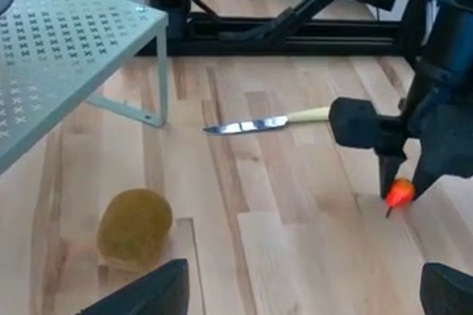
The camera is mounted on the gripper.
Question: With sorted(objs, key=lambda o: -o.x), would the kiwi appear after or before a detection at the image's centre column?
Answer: after

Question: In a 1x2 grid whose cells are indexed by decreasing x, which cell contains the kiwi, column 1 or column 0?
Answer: column 1

